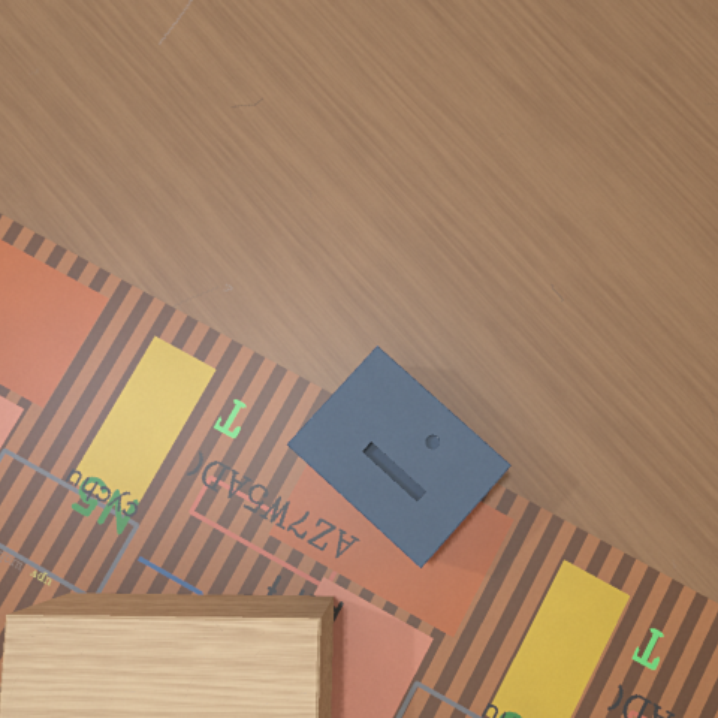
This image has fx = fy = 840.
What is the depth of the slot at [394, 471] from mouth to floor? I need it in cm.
0.6 cm.
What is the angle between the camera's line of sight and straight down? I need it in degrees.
9°.
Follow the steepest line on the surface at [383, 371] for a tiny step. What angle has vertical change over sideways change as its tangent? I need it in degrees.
0°.
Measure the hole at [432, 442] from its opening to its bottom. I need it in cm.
0.3 cm.
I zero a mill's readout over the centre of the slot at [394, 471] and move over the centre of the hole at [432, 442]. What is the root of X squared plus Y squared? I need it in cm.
1.7 cm.
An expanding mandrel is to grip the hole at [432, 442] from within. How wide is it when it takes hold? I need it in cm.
0.5 cm.
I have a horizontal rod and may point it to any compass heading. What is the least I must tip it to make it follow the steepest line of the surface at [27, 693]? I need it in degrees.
0°.
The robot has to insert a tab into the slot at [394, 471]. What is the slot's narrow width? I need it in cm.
0.5 cm.
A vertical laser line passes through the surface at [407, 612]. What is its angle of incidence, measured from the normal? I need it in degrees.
0°.
